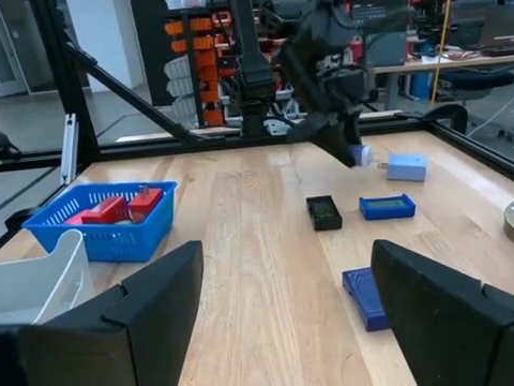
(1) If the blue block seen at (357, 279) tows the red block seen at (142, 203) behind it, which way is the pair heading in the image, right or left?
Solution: Right
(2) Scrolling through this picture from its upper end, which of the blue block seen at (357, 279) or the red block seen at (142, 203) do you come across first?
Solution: The red block
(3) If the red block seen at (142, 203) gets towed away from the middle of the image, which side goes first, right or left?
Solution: Left
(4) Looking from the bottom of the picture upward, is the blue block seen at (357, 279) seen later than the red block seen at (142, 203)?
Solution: No
